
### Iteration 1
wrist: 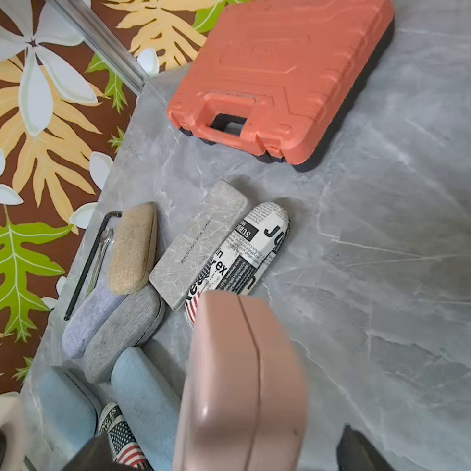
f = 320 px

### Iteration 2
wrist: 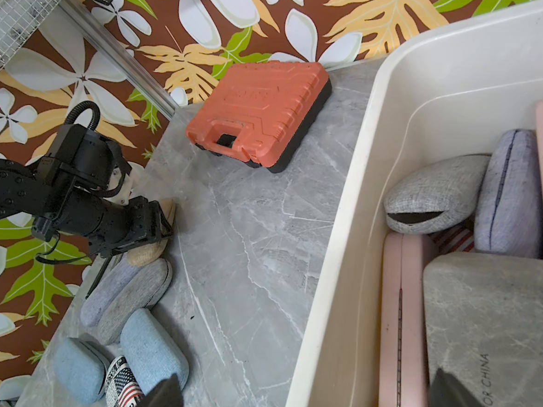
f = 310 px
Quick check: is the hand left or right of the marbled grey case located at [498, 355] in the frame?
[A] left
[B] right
[A] left
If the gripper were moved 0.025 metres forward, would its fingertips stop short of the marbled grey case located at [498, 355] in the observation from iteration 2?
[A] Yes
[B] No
[A] Yes
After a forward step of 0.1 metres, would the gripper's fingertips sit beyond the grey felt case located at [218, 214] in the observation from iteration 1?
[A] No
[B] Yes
[A] No
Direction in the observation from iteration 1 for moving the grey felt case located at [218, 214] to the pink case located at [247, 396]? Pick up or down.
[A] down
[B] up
[A] down
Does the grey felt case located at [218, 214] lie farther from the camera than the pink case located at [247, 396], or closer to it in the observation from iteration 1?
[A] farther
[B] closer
[A] farther
